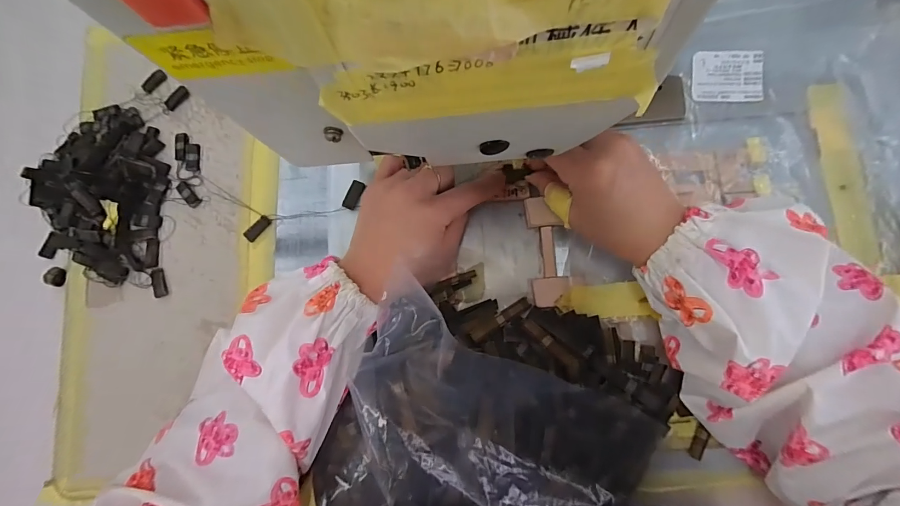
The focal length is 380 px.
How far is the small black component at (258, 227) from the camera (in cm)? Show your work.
Endpoints: (269, 217), (247, 240)
True size ≈ 2.7 cm
Size in the image = √((269 − 247)² + (240 − 217)²) = 32 px
Depth = focal length × true size / size in the image = 380 × 2.7 / 32 = 32.1 cm
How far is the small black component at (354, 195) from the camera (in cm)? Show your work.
Endpoints: (360, 181), (347, 209)
True size ≈ 2.5 cm
Size in the image = √((360 − 347)² + (209 − 181)²) = 31 px
Depth = focal length × true size / size in the image = 380 × 2.5 / 31 = 30.6 cm
